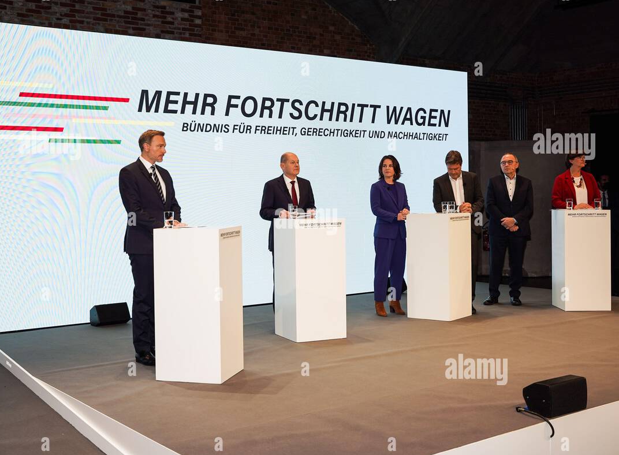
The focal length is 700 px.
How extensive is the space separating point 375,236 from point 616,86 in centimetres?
682

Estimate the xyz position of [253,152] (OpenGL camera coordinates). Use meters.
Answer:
(-0.57, 0.77, -7.22)

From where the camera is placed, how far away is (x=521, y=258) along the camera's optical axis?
6.71 m

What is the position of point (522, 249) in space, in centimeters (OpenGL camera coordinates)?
(203, -21, -671)

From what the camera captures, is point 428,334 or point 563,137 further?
point 563,137

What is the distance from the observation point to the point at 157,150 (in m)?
4.55

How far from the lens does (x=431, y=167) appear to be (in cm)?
849

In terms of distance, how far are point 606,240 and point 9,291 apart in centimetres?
518

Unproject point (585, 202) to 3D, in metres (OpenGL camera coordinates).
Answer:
(2.55, 0.23, -6.51)

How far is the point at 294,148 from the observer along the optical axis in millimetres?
7482

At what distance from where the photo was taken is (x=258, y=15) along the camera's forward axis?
31.3 feet

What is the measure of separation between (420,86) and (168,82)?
10.4ft

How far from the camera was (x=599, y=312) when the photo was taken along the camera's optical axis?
6166 mm

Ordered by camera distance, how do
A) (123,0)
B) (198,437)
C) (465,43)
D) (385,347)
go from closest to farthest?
1. (198,437)
2. (385,347)
3. (123,0)
4. (465,43)

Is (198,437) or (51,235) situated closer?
(198,437)

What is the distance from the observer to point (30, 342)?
5.49 m

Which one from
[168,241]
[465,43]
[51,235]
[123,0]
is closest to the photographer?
[168,241]

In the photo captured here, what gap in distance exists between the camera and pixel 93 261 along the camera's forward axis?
6305 mm

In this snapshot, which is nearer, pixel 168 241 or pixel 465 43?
pixel 168 241

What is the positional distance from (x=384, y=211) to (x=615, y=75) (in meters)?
6.88

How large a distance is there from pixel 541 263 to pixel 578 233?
362 centimetres

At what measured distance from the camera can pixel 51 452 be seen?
306cm

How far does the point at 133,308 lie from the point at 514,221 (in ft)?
12.1
